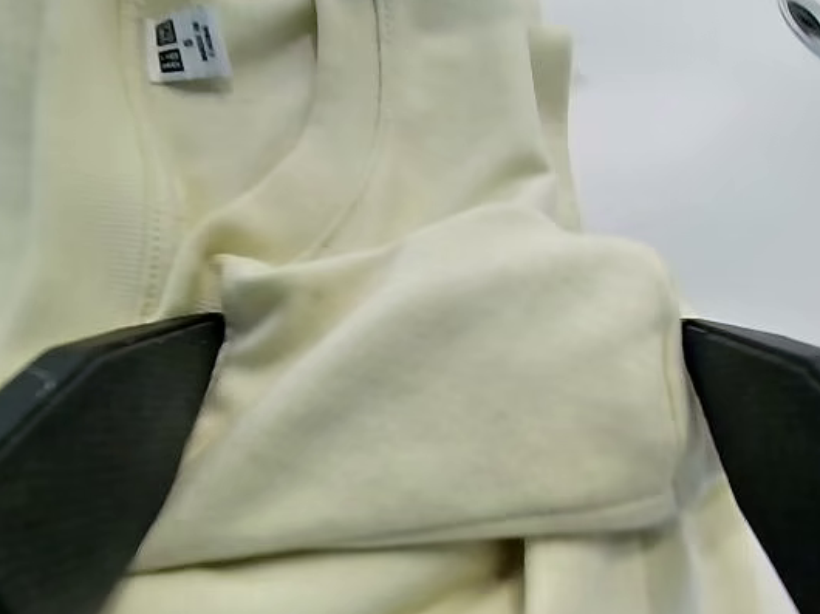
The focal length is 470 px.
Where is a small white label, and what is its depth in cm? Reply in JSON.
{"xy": [186, 48], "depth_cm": 11.5}
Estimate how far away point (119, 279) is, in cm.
9.3
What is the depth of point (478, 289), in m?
0.084
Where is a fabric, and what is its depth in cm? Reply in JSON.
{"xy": [451, 446], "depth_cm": 7.9}
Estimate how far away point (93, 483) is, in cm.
6.4
